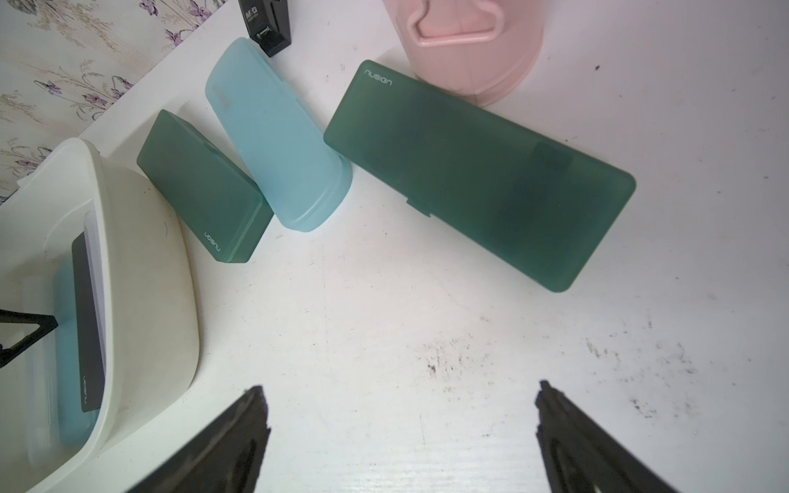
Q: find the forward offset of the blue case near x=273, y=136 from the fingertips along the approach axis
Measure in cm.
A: 19.9
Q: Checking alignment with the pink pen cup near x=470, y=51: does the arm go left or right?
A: right
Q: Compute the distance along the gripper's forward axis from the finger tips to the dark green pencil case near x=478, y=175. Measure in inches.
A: 4.2
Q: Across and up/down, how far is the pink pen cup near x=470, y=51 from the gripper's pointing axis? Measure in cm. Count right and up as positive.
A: (4.1, 10.9)
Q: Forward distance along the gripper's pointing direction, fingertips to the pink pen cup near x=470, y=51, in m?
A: 0.121
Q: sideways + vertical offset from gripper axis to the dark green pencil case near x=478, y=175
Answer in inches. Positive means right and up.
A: (1.9, 1.9)
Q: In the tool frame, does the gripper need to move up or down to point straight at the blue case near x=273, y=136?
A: up
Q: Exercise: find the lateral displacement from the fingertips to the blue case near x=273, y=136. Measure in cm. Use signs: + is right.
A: -11.1
